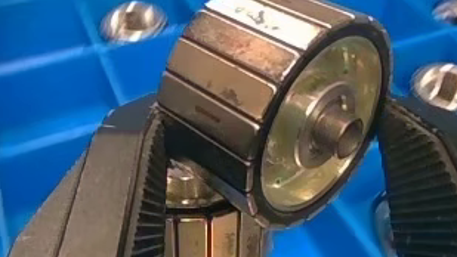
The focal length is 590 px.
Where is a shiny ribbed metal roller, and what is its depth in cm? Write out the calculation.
Pixel: (277, 77)
Endpoints: (214, 188), (330, 2)
Span in pixels = sqrt((330 - 214)^2 + (188 - 2)^2) = 219 px
Physical span: about 3.3 cm
Depth = focal length * physical span / span in pixels = 590 * 3.3 / 219 = 8.9 cm
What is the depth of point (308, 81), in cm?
8.6
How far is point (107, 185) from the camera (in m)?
0.07
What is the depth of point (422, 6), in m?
0.32
